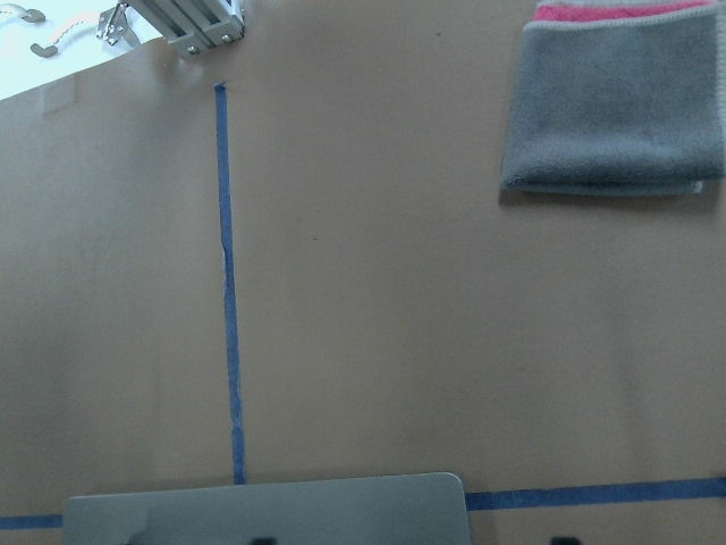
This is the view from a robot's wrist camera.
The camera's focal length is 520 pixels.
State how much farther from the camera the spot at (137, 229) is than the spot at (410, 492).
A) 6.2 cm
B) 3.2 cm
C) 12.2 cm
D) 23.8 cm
C
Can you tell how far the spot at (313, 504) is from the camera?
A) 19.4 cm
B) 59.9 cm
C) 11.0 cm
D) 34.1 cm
D
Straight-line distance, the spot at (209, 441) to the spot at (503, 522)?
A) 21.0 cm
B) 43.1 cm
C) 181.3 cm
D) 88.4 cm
A
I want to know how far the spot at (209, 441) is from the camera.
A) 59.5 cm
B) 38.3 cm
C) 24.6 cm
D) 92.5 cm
B
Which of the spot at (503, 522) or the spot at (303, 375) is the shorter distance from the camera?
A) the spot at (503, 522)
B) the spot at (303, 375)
A
